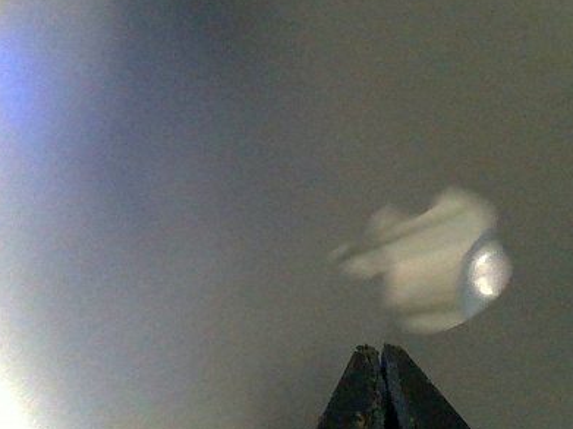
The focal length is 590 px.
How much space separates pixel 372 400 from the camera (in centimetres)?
8.0

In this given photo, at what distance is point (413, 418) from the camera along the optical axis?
77 mm

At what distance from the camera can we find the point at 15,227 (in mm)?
127

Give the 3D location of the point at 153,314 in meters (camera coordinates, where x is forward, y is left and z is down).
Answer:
(0.130, 0.029, 0.022)

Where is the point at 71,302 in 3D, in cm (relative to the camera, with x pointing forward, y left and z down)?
(12.6, 4.6, 1.9)

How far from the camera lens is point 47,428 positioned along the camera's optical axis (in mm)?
119

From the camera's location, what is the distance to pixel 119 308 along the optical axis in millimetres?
128

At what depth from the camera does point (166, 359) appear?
0.419 ft

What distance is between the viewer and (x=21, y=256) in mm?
126

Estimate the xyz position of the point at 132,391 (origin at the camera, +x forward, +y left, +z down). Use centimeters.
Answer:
(12.4, 3.3, 3.8)

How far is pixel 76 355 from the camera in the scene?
0.406 ft

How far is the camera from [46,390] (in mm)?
121
